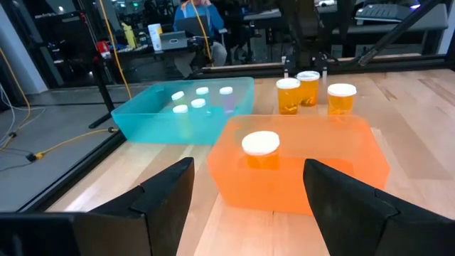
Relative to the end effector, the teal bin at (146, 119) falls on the left.
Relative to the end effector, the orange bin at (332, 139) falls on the right.
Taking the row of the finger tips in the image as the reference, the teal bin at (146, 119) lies above it.
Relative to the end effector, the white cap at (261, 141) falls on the right.
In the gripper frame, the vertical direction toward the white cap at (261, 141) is down.
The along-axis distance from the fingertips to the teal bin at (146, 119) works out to 309 mm.
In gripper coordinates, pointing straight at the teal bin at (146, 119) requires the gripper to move down.
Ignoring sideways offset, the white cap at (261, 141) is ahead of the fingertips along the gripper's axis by 172 mm.
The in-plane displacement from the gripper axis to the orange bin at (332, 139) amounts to 141 mm right and 74 mm down.
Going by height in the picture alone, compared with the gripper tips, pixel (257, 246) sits lower.
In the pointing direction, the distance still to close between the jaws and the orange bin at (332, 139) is 219 mm.
